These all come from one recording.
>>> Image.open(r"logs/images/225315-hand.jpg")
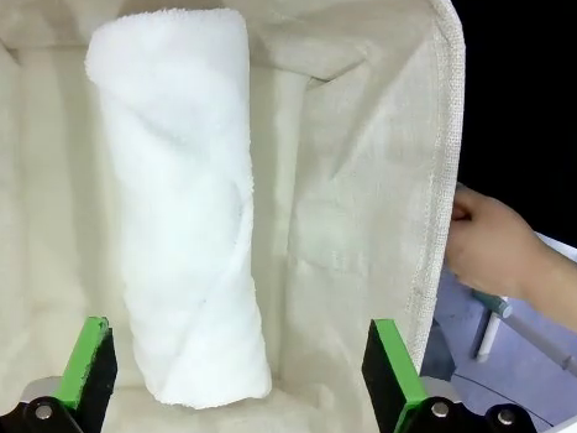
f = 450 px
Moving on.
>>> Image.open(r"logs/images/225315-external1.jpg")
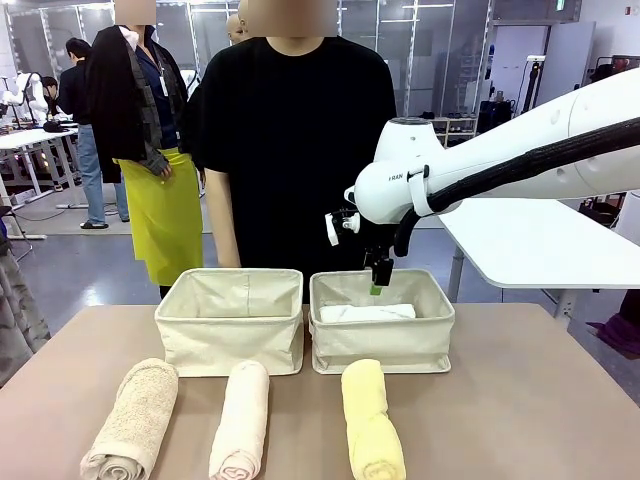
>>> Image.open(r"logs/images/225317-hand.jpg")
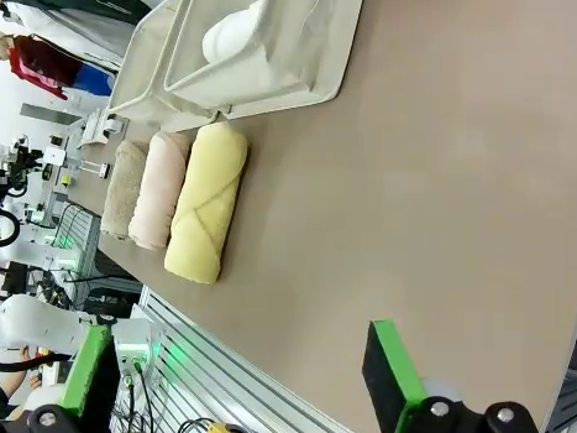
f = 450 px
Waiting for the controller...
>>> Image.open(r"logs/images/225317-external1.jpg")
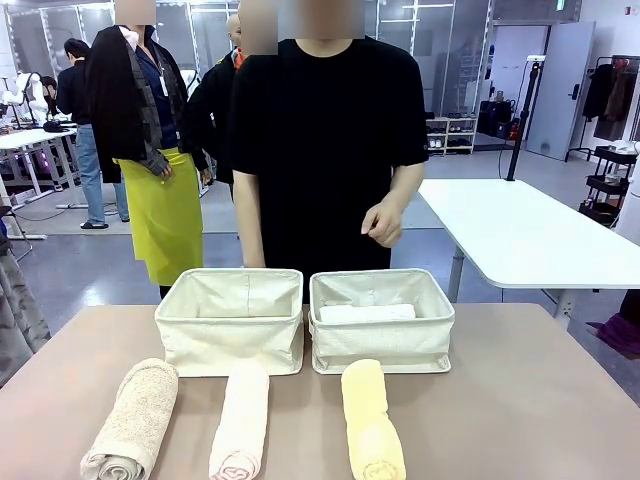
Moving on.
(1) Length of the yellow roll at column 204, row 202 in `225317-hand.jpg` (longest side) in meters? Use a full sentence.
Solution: The longest side of the yellow roll at column 204, row 202 in `225317-hand.jpg` is approximately 0.220 m.
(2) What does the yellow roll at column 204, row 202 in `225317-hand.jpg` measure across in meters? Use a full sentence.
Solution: The breadth of the yellow roll at column 204, row 202 in `225317-hand.jpg` is about 0.079 m.
